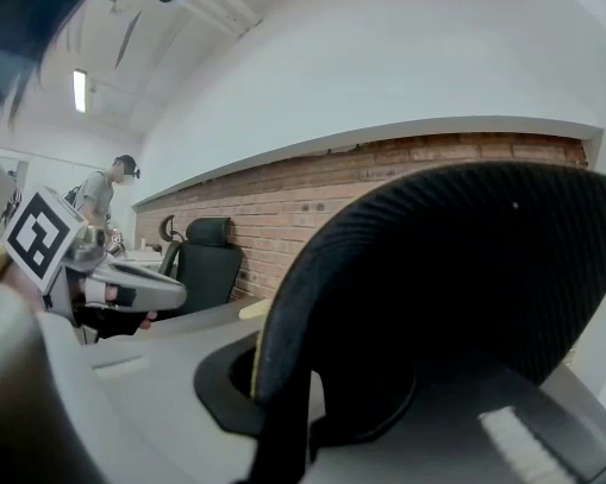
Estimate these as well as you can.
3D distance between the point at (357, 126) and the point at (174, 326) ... 89 cm
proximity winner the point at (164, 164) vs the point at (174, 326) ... The point at (174, 326)
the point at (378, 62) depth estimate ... 41 cm
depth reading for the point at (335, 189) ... 67 cm
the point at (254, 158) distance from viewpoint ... 77 cm
